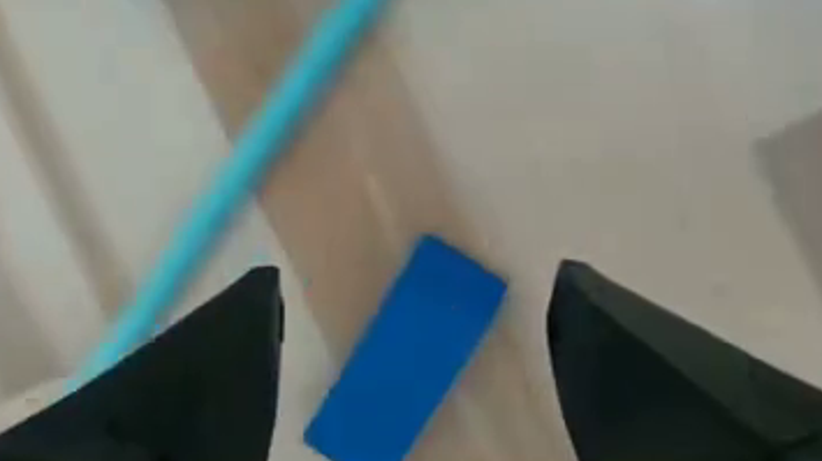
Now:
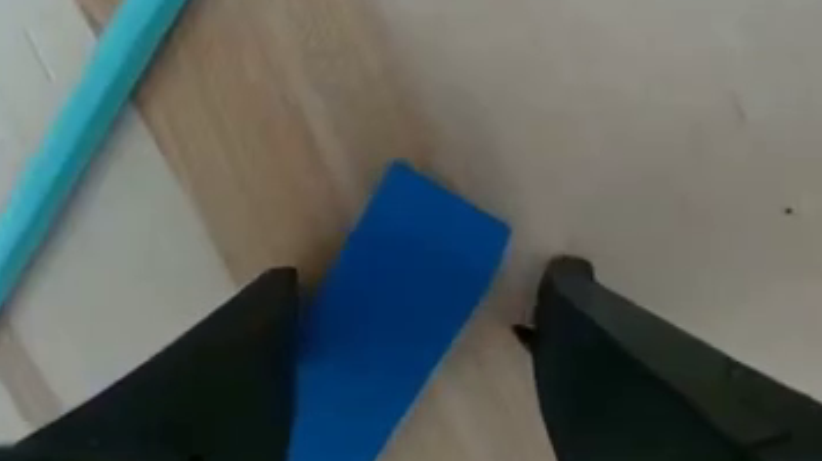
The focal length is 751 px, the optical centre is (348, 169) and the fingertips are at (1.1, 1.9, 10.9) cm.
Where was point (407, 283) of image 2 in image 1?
[439, 321]
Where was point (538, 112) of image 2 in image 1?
[535, 212]
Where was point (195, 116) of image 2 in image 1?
[298, 204]
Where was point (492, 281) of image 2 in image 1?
[493, 319]
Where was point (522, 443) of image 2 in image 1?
[523, 451]
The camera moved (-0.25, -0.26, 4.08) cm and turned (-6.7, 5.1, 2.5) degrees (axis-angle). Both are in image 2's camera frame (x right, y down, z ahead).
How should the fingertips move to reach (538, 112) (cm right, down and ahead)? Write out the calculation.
Same point in image 1: (535, 212)
Lens distortion: small
Without the rotation = (535, 212) rotated by (6.7, -5.1, -2.5) degrees = (465, 117)
Parallax in x = 465 - 538 = -73 px
Pixels from centre = 465 - 348 = 117 px
Depth = (focal length * move right - pixels from centre * move ahead) / parallax = (751 * (-0.25) - 117 * 4.08) / (-73) = (-187.75 - 477.36) / (-73) = -665.11 / (-73) = 9.1 cm
Right of the camera = (x - centre x) * depth / focal length = (538 - 348) * 9.1 / 751 = 2.3 cm
Down from the camera = (y - centre y) * depth / focal length = (112 - 169) * 9.1 / 751 = -0.7 cm
From the fingertips = (right, down, depth) - fingertips = (2.3, -0.7, 9.1) - (1.1, 1.9, 10.9) = (1.2, -2.6, -1.8) cm
Between the fingers? no
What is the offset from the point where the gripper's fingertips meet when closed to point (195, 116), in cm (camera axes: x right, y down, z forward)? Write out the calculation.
Same point in image 1: (298, 204)
Lens distortion: small
Without the rotation = (298, 204) rotated by (6.7, -5.1, -2.5) degrees = (230, 120)
Parallax in x = 230 - 195 = 35 px
Pixels from centre = 230 - 348 = -118 px
Depth = (focal length * move right - pixels from centre * move ahead) / parallax = (751 * (-0.25) - (-118) * 4.08) / 35 = (-187.75 - (-481.44)) / 35 = 293.69 / 35 = 8.4 cm
Right of the camera = (x - centre x) * depth / focal length = (195 - 348) * 8.4 / 751 = -1.7 cm
Down from the camera = (y - centre y) * depth / focal length = (116 - 169) * 8.4 / 751 = -0.6 cm
From the fingertips = (right, down, depth) - fingertips = (-1.7, -0.6, 8.4) - (1.1, 1.9, 10.9) = (-2.8, -2.5, -2.5) cm
Between the fingers? no
